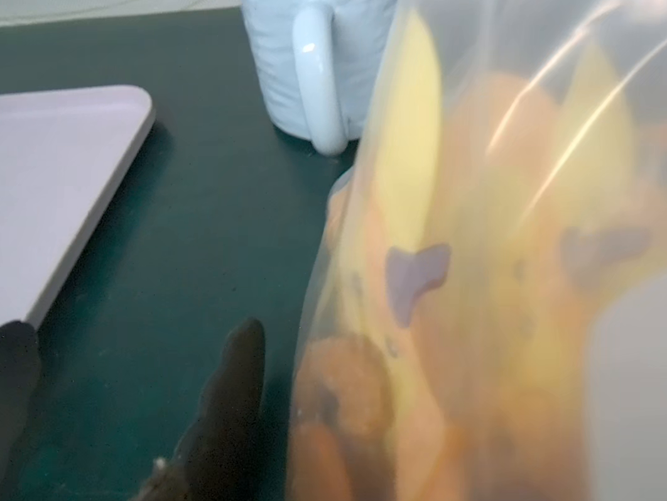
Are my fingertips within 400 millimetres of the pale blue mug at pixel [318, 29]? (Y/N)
Y
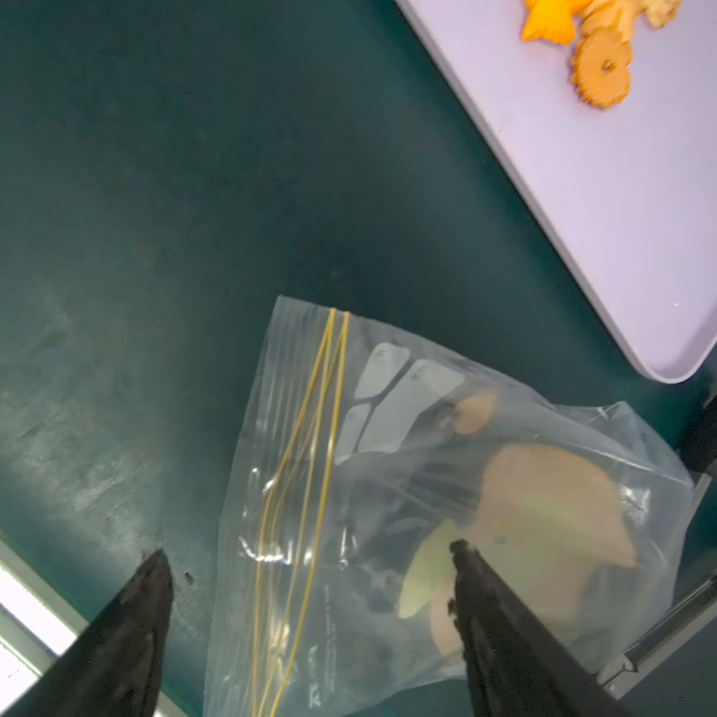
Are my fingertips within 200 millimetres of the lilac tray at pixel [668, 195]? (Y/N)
N
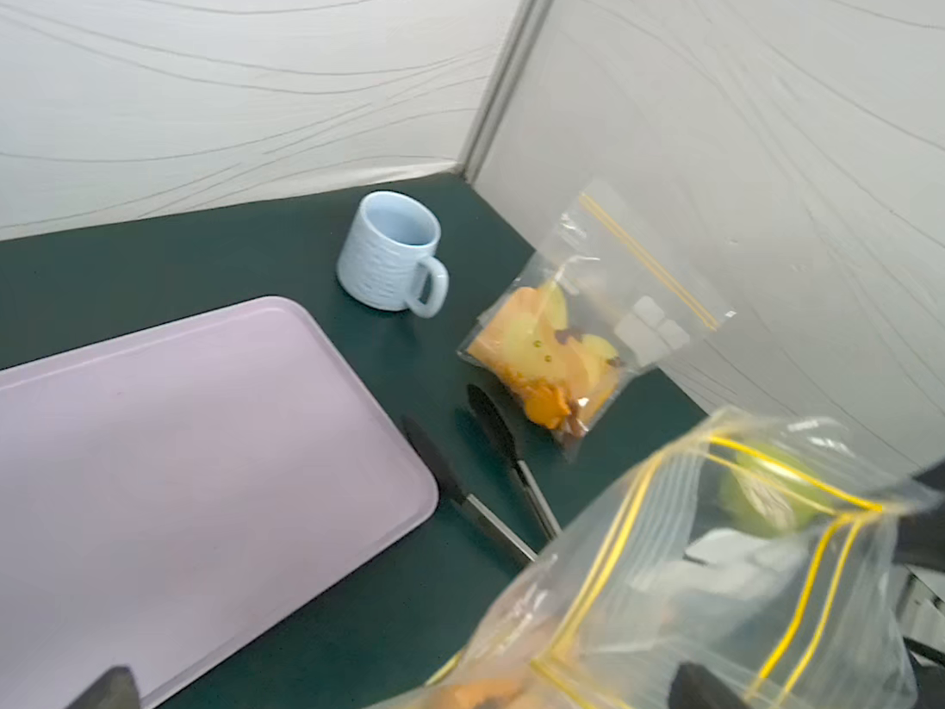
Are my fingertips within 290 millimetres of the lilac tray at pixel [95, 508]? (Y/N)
N
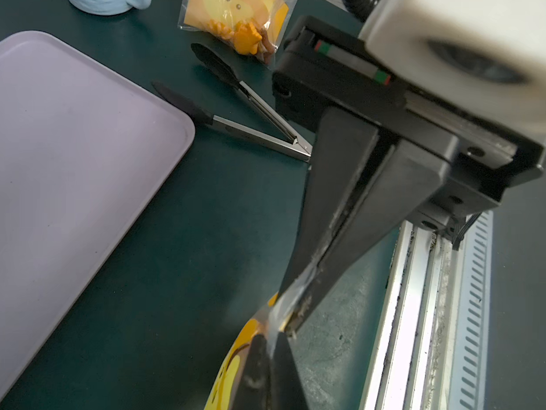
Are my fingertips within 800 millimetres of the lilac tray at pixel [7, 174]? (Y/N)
Y
